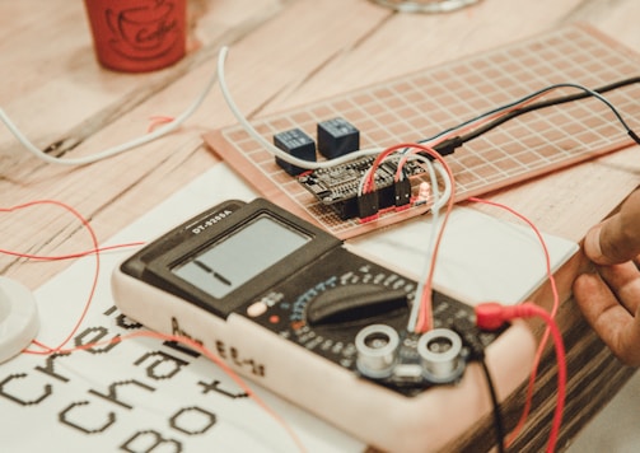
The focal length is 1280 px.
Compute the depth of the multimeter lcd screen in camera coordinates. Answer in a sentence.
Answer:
The camera sees the multimeter lcd screen at a depth of 539mm.
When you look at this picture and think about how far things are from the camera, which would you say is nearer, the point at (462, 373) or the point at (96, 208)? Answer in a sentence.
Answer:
Of the two, the point at (462, 373) and the point at (96, 208), the one nearest the camera is the point at (462, 373).
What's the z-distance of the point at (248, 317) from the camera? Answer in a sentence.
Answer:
Along the camera's viewing axis, the point at (248, 317) is 505mm out.
